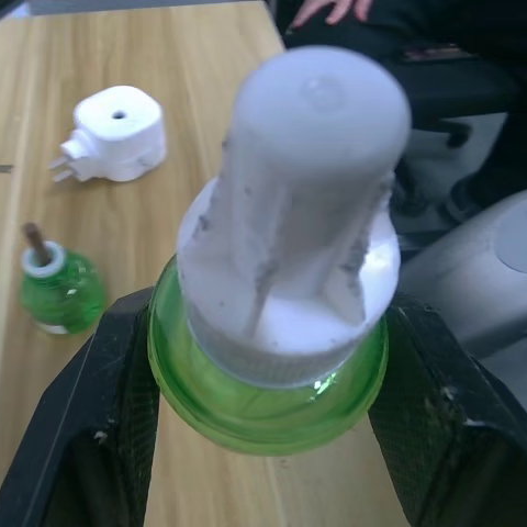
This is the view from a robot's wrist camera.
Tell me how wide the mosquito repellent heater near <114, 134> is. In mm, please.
66 mm
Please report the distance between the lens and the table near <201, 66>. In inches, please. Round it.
17 in
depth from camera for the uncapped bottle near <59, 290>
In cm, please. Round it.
23 cm
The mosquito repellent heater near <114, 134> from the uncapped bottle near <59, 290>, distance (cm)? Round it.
13 cm
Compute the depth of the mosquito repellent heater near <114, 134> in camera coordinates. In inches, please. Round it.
12 in
